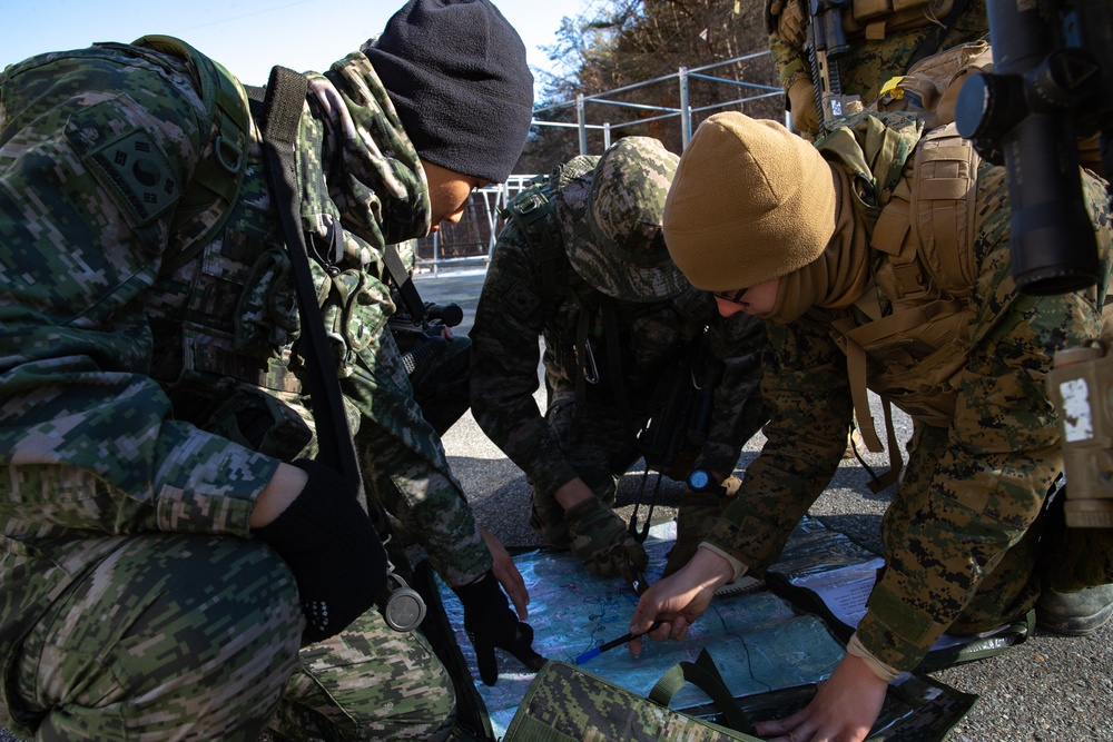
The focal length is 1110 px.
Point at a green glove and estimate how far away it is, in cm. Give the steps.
Location: (603, 541)
Endpoints: (570, 510), (640, 573)
Apparent size = √((640 − 570)² + (573 − 510)²) = 94 px
Actual size ≈ 15.8 cm
Distance from the camera = focal length × actual size ÷ apparent size = 1110 × 15.8 ÷ 94 = 186.6 cm
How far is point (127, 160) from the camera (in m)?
1.183
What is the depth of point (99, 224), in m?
1.175
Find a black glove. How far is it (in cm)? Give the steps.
Location: (328, 552)
Endpoints: (313, 461), (342, 630)
Apparent size = √((342 − 313)² + (630 − 461)²) = 171 px
Actual size ≈ 19.3 cm
Distance from the camera = focal length × actual size ÷ apparent size = 1110 × 19.3 ÷ 171 = 125.3 cm
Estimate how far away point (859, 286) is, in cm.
145.5
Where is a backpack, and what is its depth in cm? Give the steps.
Location: (917, 258)
Endpoints: (887, 485), (944, 51)
Apparent size = √((944 − 887)² + (485 − 51)²) = 438 px
Actual size ≈ 56.6 cm
Distance from the camera = focal length × actual size ÷ apparent size = 1110 × 56.6 ÷ 438 = 143.4 cm
